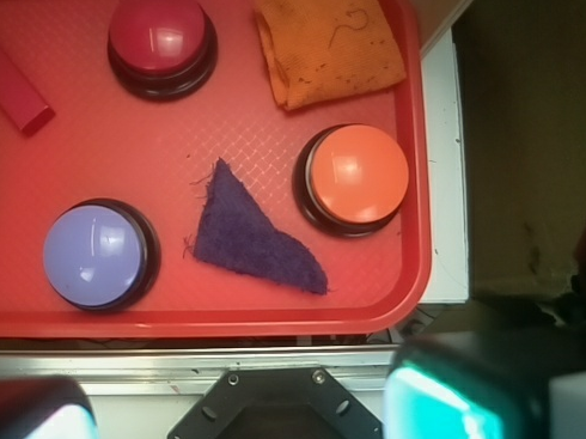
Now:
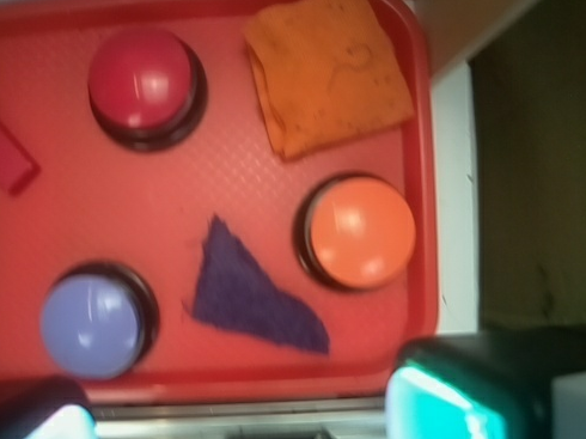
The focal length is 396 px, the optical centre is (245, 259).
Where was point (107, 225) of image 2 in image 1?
[115, 167]
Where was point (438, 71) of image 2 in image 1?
[427, 41]
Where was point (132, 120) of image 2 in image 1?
[147, 67]
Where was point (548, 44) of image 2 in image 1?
[523, 16]
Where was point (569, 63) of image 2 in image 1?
[542, 29]
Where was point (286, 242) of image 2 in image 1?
[286, 186]
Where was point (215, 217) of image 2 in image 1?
[220, 160]
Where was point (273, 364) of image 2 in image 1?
[271, 307]
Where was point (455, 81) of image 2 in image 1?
[442, 54]
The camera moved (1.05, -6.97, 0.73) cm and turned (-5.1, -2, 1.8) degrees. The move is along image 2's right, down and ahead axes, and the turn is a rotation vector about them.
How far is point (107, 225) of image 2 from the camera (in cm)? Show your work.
Same point in image 1: (115, 167)
Lens distortion: small
Corrected for the turn = (115, 167) rotated by (5.1, 2, -1.8) degrees = (124, 134)
Shift in y = 134 - 225 = -91 px
Pixels from centre = 134 - 259 = -125 px
Depth = (focal length * move down - pixels from centre * move ahead) / shift = (396 * (-6.97) - (-125) * 0.73) / (-91) = (-2760.12 - (-91.25)) / (-91) = -2668.87 / (-91) = 29.3 cm
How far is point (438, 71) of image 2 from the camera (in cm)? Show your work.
Same point in image 1: (427, 41)
Lens distortion: too large to triangulate
Depth by eye ≈ 26.8 cm
